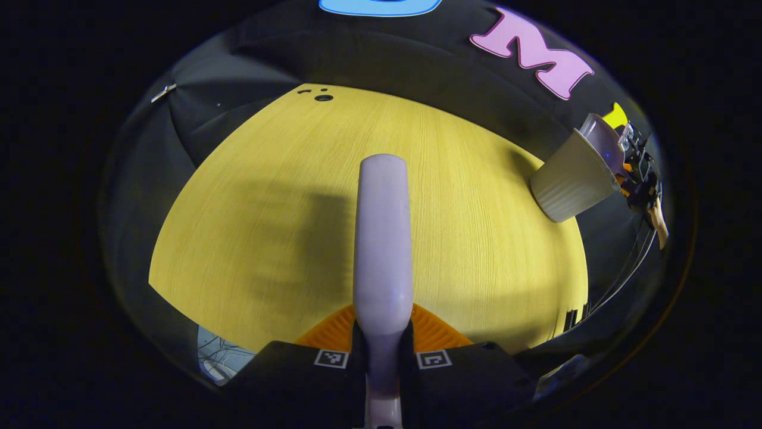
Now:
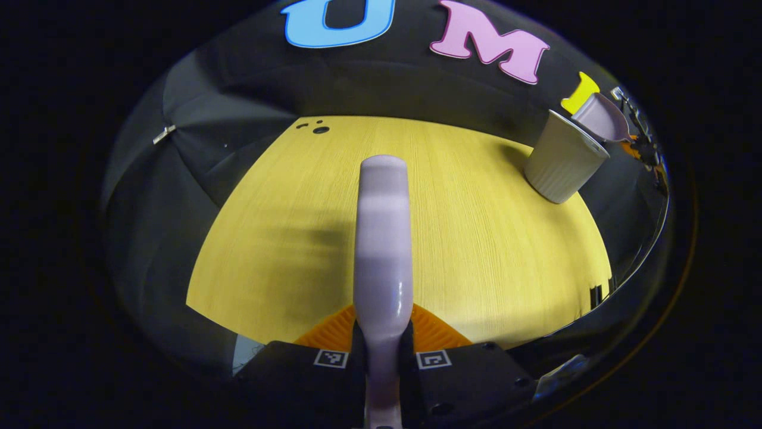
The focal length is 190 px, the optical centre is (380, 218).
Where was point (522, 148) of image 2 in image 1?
[532, 158]
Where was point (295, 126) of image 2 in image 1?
[296, 91]
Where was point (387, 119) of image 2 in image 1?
[398, 99]
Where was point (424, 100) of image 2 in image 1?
[443, 88]
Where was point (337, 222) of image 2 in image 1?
[326, 201]
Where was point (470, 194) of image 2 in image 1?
[476, 195]
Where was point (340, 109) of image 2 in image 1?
[350, 81]
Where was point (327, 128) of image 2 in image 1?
[331, 97]
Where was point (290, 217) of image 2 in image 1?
[269, 191]
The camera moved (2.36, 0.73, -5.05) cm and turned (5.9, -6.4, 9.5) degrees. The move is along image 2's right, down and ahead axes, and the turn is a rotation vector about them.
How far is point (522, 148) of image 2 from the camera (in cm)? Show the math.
Same point in image 1: (532, 158)
Lens distortion: too large to triangulate
Depth by eye ≈ 53.5 cm
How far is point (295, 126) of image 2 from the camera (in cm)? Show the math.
Same point in image 1: (296, 91)
Lens distortion: too large to triangulate
Depth by eye ≈ 54.6 cm
